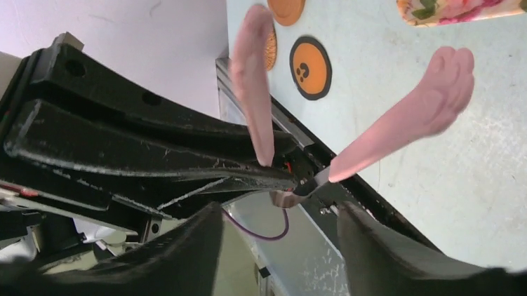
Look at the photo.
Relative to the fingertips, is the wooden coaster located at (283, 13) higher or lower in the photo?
higher

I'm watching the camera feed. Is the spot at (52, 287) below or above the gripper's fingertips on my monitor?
below

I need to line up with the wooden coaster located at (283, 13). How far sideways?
0.2 inches to the right

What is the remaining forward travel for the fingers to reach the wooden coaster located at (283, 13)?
13.3 inches

